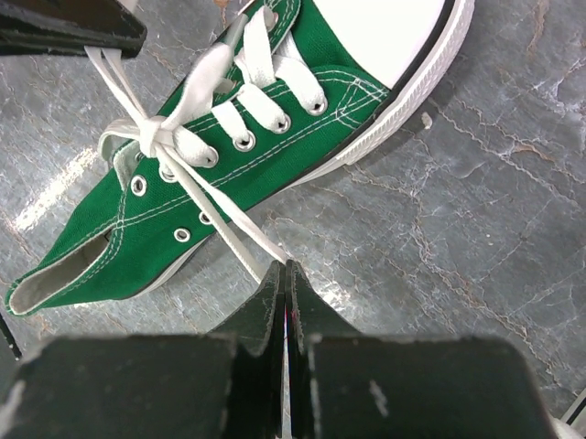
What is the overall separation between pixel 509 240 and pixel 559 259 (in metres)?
0.023

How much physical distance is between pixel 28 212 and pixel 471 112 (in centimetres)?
31.0

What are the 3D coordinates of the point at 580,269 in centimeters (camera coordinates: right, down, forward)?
(13.3, 2.3, 16.3)

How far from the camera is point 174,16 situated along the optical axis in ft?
0.704

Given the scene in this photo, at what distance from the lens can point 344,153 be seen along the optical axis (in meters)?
0.166

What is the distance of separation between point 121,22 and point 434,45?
0.132m

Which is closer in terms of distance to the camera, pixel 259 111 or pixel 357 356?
pixel 357 356

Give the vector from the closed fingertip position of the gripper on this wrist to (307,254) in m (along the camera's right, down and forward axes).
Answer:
(0.011, -0.001, 0.055)

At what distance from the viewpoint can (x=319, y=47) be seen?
14.7 cm

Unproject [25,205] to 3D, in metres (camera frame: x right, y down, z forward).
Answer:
(-0.206, -0.012, 0.273)

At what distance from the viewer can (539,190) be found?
164 millimetres

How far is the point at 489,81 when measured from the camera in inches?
6.53

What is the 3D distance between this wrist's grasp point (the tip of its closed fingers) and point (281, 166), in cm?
4.8

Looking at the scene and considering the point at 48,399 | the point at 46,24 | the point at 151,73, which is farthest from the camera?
the point at 151,73

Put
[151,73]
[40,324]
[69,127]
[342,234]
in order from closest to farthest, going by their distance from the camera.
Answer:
[342,234]
[151,73]
[69,127]
[40,324]

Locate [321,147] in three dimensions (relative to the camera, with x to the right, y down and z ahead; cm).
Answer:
(1.3, -3.2, 16.0)

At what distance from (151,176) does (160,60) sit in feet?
0.342

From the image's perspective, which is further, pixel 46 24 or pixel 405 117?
pixel 405 117

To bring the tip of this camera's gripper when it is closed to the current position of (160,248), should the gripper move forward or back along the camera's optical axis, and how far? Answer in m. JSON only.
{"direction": "forward", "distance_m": 0.037}

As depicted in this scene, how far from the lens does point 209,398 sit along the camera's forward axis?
30 mm

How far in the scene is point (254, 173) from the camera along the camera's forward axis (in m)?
0.164

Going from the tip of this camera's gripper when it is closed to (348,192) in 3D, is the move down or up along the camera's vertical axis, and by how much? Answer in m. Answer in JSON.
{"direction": "up", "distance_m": 0.036}

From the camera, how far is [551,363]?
171 millimetres

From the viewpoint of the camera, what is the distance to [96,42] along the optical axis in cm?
14.7

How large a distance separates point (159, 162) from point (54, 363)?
132 millimetres

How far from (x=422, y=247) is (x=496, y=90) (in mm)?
82

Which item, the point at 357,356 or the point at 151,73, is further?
the point at 151,73
